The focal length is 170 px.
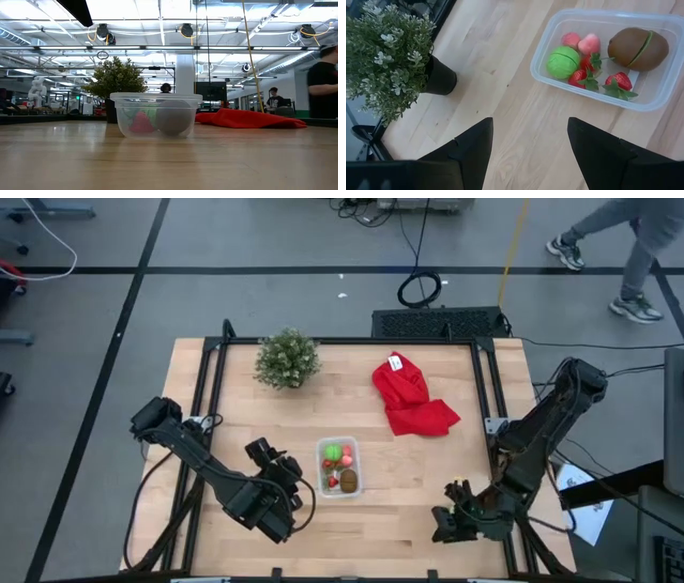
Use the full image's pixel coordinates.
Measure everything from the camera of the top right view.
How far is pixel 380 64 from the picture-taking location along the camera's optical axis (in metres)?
0.250

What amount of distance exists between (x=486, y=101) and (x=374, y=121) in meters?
0.384

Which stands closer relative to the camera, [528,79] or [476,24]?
[528,79]

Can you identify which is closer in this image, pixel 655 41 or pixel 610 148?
pixel 610 148

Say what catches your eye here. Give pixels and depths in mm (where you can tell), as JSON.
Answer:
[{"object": "clear tupperware", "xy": [542, 59]}, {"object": "bushy potted plant", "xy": [385, 58], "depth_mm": 240}]

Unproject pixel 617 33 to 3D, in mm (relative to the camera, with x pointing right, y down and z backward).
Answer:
(138, -86, -230)

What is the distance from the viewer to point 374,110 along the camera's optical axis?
0.292 metres

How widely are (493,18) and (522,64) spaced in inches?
6.11

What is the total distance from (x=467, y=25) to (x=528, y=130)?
1.049 ft

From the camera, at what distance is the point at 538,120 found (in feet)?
0.958

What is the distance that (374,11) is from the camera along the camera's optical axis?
0.809ft

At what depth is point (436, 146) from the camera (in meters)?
0.383

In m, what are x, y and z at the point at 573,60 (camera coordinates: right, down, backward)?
(0.086, -0.054, -0.254)

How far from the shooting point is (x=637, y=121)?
22.9 cm

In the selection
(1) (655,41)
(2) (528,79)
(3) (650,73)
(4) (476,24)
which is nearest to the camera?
(1) (655,41)

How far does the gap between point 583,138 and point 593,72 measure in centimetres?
20.1

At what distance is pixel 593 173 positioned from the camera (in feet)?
0.256

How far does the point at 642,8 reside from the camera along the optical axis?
263mm
